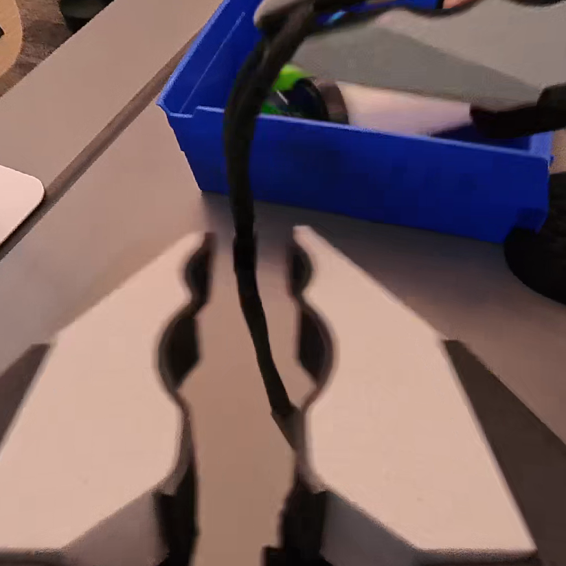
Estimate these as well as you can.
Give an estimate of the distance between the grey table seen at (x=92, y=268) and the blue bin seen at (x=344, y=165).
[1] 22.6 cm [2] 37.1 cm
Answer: 1
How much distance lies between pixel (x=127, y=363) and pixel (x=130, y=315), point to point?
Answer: 1.3 cm
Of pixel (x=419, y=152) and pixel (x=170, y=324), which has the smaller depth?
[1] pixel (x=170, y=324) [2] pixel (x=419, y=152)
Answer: 1
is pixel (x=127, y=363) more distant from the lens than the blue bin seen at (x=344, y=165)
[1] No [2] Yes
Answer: 1
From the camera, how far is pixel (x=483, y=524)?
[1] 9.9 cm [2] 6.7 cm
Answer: 2
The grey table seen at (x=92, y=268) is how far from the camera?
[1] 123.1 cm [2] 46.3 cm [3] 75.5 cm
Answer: 2
